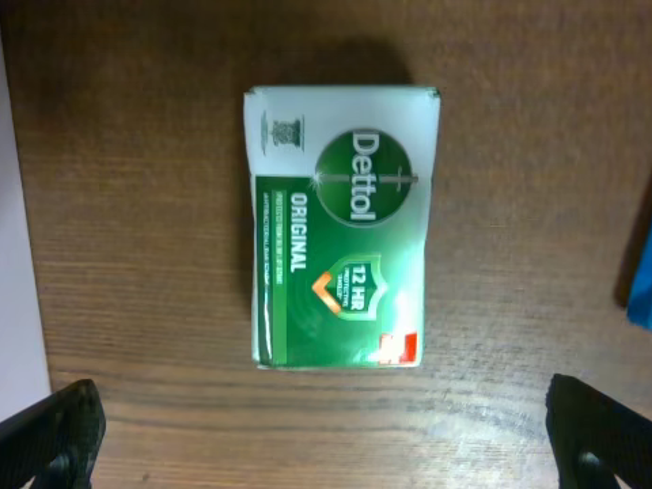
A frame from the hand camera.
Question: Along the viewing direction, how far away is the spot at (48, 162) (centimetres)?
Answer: Depth: 15.4cm.

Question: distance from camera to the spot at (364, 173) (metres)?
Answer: Maybe 0.129m.

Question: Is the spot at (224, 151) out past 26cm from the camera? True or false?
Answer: False.

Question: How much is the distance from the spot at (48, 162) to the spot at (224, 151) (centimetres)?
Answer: 6.4cm or so.

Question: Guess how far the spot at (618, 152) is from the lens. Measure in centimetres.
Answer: 15.7cm, roughly.

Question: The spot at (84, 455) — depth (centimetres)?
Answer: Somewhere near 9.0cm.

